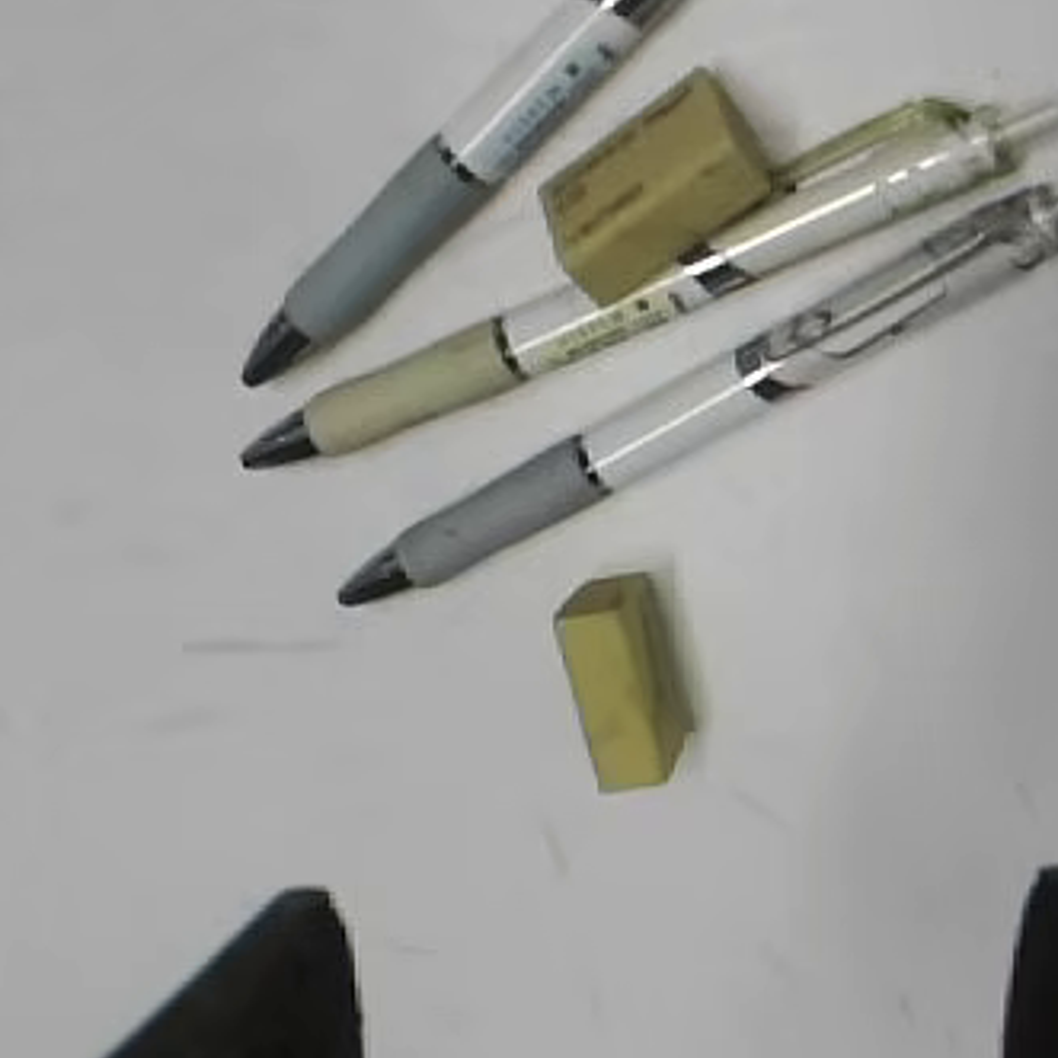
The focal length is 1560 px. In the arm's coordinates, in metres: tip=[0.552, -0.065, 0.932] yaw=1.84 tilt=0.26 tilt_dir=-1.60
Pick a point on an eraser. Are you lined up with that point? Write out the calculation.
Eraser: at (624, 685)
Where the gripper would land: (896, 521)
Offset right in the picture ≈ -0.041 m
Offset up in the picture ≈ -0.025 m
Picture right, in the arm's axes = (cos(yaw), sin(yaw)) = (cos(1.84), sin(1.84)) = (-0.266, 0.964)
Picture up, in the arm's axes = (-sin(yaw), cos(yaw)) = (-0.964, -0.266)
Move = offset right · picture right + offset up · picture up = -0.041 · (-0.266, 0.964) + (-0.025) · (-0.964, -0.266) = (0.035, -0.033) m
Goal = tip + move = (0.552, -0.065) + (0.035, -0.033) = (0.587, -0.098) m
Distance to move = √(0.035² + (-0.033)²) = 0.048 m
Lined up (within 0.02 m)? 0.048 ≥ 0.02, so no
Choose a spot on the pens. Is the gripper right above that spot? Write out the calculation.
Pens: at (631, 449)
Where the gripper would land: (896, 521)
Offset right in the picture ≈ -0.044 m
Offset up in the picture ≈ 0.011 m
Picture right, in the arm's axes = (cos(yaw), sin(yaw)) = (cos(1.84), sin(1.84)) = (-0.266, 0.964)
Picture up, in the arm's axes = (-sin(yaw), cos(yaw)) = (-0.964, -0.266)
Move = offset right · picture right + offset up · picture up = -0.044 · (-0.266, 0.964) + 0.011 · (-0.964, -0.266) = (0.001, -0.045) m
Goal = tip + move = (0.552, -0.065) + (0.001, -0.045) = (0.553, -0.110) m
Distance to move = √(0.001² + (-0.045)²) = 0.045 m
Lined up (within 0.02 m)? 0.045 ≥ 0.02, so no
